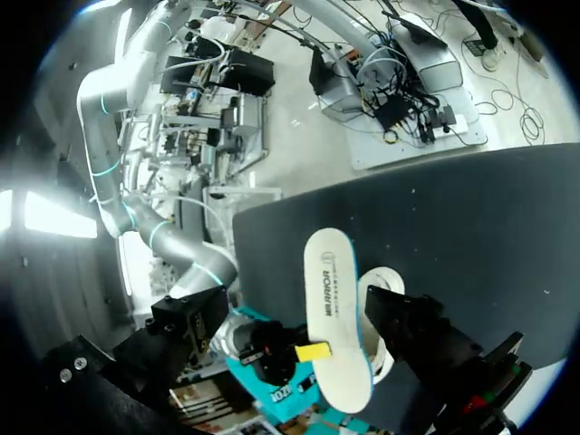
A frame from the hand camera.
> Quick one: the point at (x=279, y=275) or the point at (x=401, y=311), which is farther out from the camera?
the point at (x=279, y=275)
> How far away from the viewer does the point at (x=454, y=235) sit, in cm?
20.5 cm
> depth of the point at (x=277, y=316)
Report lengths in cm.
56.1 cm
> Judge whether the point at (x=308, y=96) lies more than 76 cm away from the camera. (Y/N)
Y
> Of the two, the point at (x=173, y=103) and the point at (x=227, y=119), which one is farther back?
the point at (x=173, y=103)
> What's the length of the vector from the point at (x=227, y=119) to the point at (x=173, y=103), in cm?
351.7 cm
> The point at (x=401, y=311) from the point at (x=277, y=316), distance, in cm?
57.2 cm
